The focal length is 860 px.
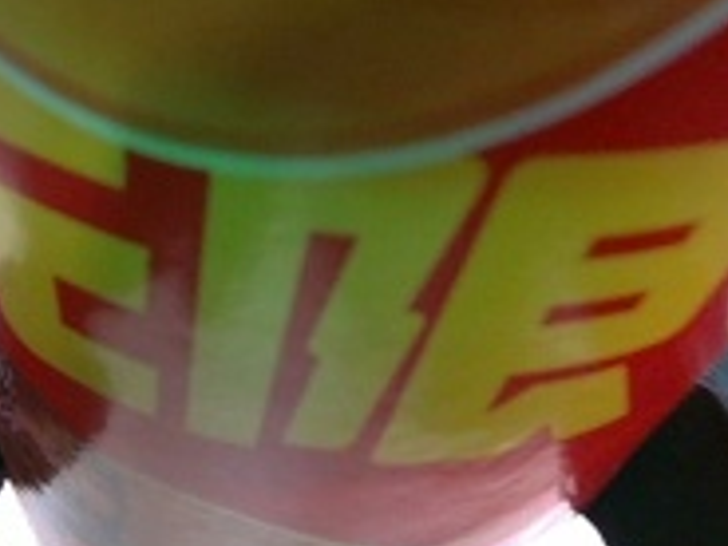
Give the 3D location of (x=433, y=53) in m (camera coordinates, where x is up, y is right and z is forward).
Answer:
(0.008, 0.002, 0.034)

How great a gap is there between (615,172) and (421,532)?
3.2 cm

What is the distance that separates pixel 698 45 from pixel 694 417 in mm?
59

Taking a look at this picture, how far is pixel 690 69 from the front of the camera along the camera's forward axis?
0.04 m

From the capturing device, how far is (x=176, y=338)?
4.5 cm

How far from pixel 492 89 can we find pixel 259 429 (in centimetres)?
2.5

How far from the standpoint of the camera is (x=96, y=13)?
0.03 metres

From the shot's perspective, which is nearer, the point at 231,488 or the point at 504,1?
the point at 504,1

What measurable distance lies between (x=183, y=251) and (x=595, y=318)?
2.2cm

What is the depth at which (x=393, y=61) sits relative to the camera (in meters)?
0.03

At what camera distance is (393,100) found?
1.37 inches

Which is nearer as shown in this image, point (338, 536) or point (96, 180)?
point (96, 180)

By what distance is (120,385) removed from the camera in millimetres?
50

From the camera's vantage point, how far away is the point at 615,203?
0.134 feet

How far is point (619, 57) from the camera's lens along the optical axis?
3.5 centimetres

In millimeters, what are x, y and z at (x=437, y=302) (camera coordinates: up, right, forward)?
(-1, 3, 43)

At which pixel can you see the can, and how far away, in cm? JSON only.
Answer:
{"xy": [310, 330], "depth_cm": 4.4}
